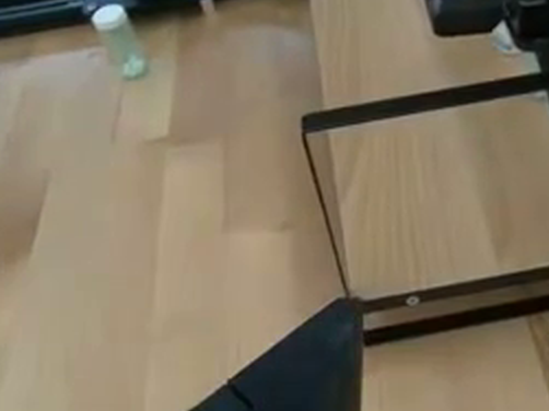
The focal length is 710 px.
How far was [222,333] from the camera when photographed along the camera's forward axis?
1.507 feet

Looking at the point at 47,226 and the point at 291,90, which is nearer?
the point at 47,226

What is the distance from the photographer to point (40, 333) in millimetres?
493

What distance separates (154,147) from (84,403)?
222 millimetres

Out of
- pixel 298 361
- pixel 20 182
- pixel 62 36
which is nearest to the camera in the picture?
pixel 298 361

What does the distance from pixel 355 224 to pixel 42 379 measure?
218mm

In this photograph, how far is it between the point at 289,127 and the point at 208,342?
196 millimetres

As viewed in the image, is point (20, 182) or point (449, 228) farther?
point (20, 182)

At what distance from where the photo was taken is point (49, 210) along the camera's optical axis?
57.1 cm

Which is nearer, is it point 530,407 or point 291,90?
point 530,407

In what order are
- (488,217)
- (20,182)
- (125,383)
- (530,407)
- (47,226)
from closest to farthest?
(530,407) < (488,217) < (125,383) < (47,226) < (20,182)

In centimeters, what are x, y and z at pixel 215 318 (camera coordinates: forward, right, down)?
(46.8, -3.6, 7.3)

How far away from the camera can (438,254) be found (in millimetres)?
404

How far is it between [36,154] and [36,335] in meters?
0.18

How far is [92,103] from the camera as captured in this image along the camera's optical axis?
2.136 ft

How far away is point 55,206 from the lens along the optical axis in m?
0.57

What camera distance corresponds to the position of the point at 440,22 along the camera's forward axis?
0.33m

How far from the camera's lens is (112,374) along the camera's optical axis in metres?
0.46

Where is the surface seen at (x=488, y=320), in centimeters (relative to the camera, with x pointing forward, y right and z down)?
(41.6, 13.1, 7.0)

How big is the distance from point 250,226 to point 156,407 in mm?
142

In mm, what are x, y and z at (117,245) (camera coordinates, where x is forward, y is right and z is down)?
(531, -109, 29)

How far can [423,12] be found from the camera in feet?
1.86

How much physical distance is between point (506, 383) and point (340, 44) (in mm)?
297
